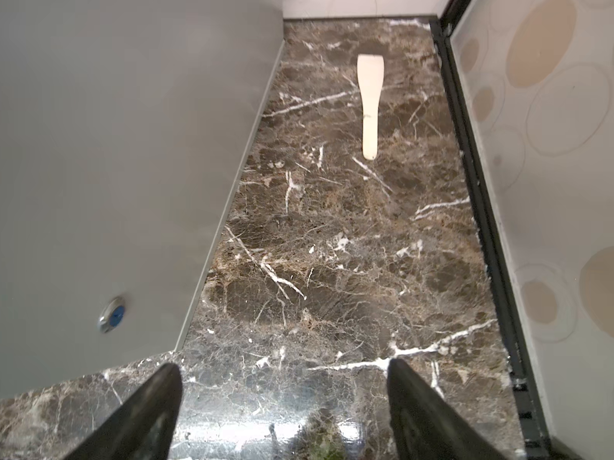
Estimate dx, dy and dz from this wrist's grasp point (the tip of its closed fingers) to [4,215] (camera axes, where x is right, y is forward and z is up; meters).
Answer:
(-0.125, 0.009, 0.056)

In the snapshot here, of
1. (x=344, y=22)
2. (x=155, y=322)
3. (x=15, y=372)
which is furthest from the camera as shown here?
(x=344, y=22)

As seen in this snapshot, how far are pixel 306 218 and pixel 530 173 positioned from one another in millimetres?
344

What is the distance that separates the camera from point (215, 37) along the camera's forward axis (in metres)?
0.251

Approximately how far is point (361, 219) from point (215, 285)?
0.796ft

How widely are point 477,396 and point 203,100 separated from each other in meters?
0.473

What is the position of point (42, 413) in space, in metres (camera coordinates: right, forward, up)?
(-0.348, 0.308, -0.225)

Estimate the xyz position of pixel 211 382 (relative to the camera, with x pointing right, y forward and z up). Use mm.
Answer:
(-129, 336, -191)

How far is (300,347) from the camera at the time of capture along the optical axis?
14.04 inches

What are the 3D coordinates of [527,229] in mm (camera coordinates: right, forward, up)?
(337, 434, 0)

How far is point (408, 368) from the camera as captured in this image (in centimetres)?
8.9

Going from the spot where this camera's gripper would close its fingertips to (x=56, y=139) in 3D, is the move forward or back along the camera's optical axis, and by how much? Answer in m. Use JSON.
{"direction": "forward", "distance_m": 0.024}

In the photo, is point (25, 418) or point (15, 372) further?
point (25, 418)

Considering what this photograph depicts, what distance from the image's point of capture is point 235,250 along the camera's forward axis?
38.8 cm

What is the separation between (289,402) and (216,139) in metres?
0.328

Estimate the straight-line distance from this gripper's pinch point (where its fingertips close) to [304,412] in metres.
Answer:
0.296

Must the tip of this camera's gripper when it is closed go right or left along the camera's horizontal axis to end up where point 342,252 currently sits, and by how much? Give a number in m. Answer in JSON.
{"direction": "right", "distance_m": 0.061}

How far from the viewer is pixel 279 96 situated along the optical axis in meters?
0.475

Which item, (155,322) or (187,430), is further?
(187,430)

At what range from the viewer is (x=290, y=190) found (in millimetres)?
422

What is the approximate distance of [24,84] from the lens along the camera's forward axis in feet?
0.326

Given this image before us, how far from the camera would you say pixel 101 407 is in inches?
12.45

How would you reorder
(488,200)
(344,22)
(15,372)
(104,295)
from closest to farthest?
1. (15,372)
2. (104,295)
3. (488,200)
4. (344,22)

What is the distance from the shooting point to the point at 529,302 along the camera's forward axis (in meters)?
0.431

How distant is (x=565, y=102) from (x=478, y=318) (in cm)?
29.3

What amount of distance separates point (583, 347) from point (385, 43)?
546 millimetres

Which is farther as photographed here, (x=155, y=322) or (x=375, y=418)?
(x=375, y=418)
